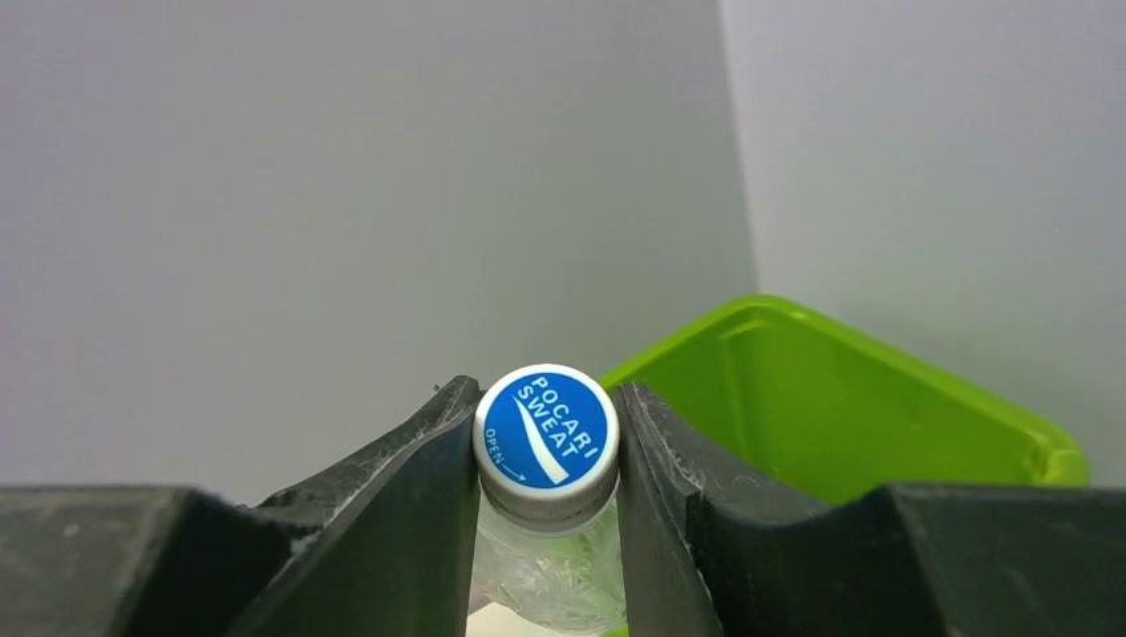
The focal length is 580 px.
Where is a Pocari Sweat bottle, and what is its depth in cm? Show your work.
Location: (545, 424)
Edge pixels: (482, 499), (614, 499)
Apparent size = 614 - 482 = 132 px
Real size ≈ 2.6 cm
Distance = focal length × real size / apparent size = 580 × 2.6 / 132 = 11.4 cm
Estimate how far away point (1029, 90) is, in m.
0.368
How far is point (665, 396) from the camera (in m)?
0.580
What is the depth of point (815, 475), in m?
0.580
